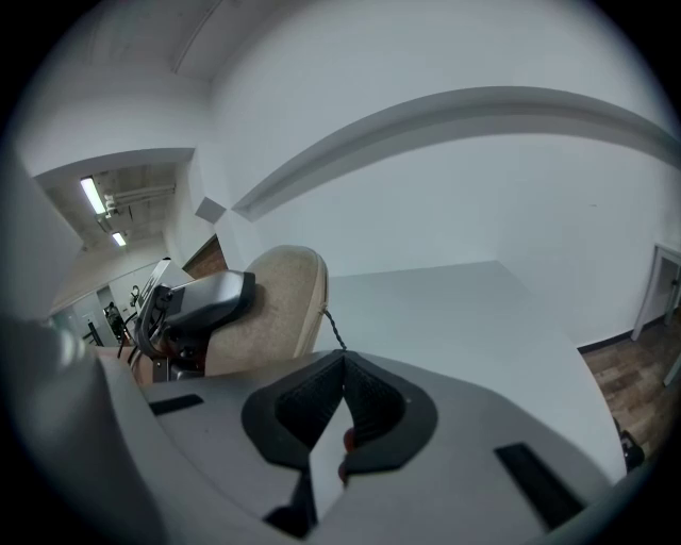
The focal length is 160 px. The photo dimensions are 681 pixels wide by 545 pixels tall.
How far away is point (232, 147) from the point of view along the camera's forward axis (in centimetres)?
90.0

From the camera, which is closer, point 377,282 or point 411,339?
point 411,339

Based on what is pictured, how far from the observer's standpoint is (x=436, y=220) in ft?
2.208

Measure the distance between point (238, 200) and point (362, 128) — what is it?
1.000 metres

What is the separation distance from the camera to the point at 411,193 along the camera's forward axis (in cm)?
68.1

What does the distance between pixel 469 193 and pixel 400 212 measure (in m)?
0.334

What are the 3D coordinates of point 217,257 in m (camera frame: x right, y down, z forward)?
(-1.754, -0.223, 1.932)

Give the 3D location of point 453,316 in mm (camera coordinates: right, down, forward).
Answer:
(309, 121, 386)

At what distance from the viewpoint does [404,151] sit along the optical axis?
2.032 ft

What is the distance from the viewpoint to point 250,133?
789 millimetres

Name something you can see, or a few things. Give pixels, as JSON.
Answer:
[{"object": "case", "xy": [272, 308]}, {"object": "thin dark zipper pull cord", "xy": [334, 329]}]

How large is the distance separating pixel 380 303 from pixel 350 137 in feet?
2.599

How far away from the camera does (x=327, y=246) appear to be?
1.005 metres

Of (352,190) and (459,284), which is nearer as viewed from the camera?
(459,284)

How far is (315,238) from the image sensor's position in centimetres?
102.5

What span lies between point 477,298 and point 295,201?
108.5 cm

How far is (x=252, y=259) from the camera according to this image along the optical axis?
1.287 meters
